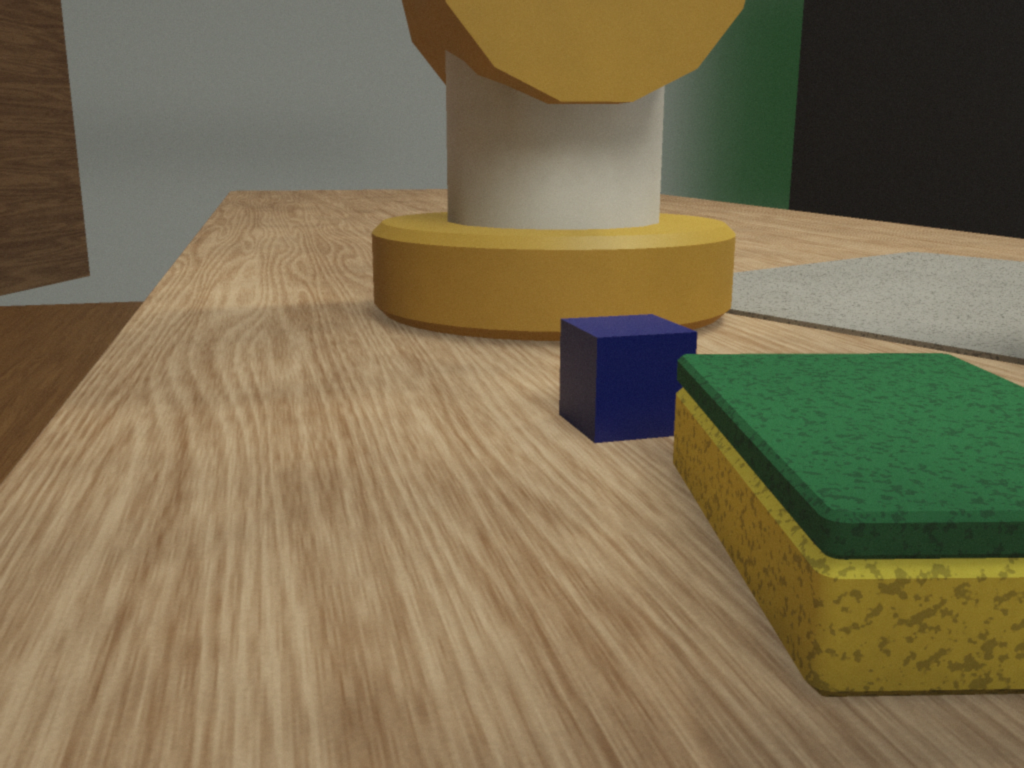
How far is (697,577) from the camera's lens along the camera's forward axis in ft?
0.487

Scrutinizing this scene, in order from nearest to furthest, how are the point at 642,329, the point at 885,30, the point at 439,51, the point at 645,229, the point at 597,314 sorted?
the point at 642,329 < the point at 597,314 < the point at 645,229 < the point at 439,51 < the point at 885,30

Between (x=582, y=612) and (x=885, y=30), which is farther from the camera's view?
(x=885, y=30)

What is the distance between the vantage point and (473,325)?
1.046ft

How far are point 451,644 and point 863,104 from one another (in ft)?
4.843

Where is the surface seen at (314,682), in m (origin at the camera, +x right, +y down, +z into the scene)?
(-0.025, 0.038, 0.119)

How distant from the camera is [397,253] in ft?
1.098

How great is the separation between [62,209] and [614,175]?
5.247 m

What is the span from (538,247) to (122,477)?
0.158 meters

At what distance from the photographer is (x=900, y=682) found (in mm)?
114

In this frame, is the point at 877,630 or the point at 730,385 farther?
the point at 730,385

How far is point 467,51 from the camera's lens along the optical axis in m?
0.318

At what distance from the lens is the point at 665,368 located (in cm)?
21.6

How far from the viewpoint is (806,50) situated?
1.565 m

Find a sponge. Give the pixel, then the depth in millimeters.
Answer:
[867, 511], 109 millimeters

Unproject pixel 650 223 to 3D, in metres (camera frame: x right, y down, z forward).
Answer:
(0.052, -0.060, 0.355)

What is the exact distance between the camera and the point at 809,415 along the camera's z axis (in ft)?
0.487

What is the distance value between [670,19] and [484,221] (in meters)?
0.093
